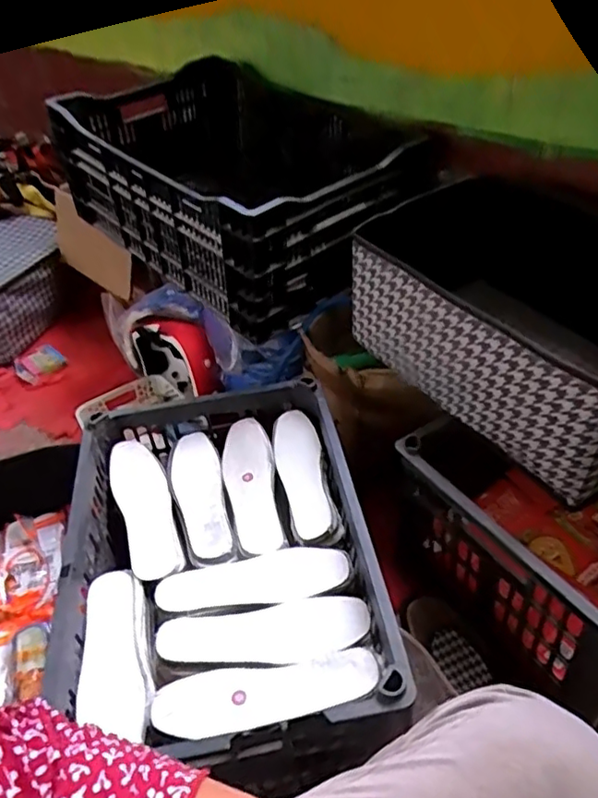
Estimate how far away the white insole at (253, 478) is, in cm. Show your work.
Edge pixels: (241, 419), (262, 554)
True span ≈ 18.5 cm
Span in pixels = sqrt((262 - 241)^2 + (554 - 419)^2) = 137 px
Focal length ≈ 610 px
Distance from the camera = focal length * true span / span in pixels = 610 * 18.5 / 137 = 82.4 cm
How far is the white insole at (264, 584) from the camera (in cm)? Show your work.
Edge pixels: (155, 602), (350, 562)
True span ≈ 23.4 cm
Span in pixels = sqrt((350 - 155)^2 + (602 - 562)^2) = 199 px
Distance from the camera = focal length * true span / span in pixels = 610 * 23.4 / 199 = 71.7 cm
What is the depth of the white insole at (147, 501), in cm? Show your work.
Edge pixels: (127, 441), (162, 579)
True span ≈ 18.9 cm
Span in pixels = sqrt((162 - 127)^2 + (579 - 441)^2) = 142 px
Distance from the camera = focal length * true span / span in pixels = 610 * 18.9 / 142 = 81.2 cm
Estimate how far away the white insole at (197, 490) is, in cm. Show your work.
Edge pixels: (188, 434), (210, 564)
True span ≈ 17.6 cm
Span in pixels = sqrt((210 - 188)^2 + (564 - 434)^2) = 132 px
Distance from the camera = focal length * true span / span in pixels = 610 * 17.6 / 132 = 81.3 cm
